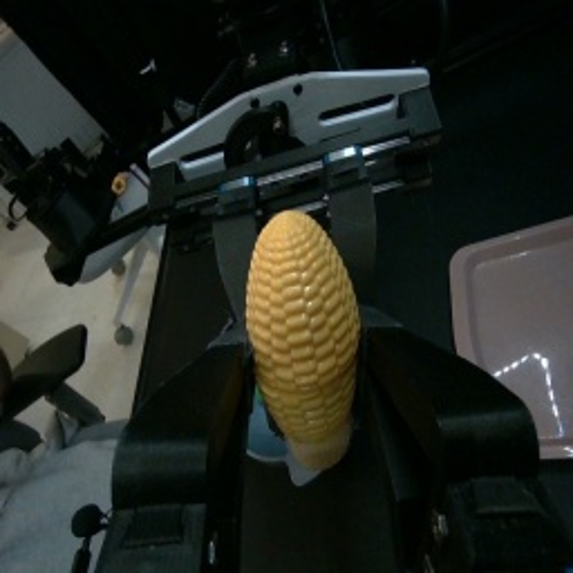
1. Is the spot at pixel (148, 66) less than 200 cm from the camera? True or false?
true
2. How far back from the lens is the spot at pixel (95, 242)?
69 cm
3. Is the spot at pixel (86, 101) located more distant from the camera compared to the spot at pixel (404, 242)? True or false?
true
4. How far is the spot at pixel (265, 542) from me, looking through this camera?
32 cm
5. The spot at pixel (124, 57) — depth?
67 cm
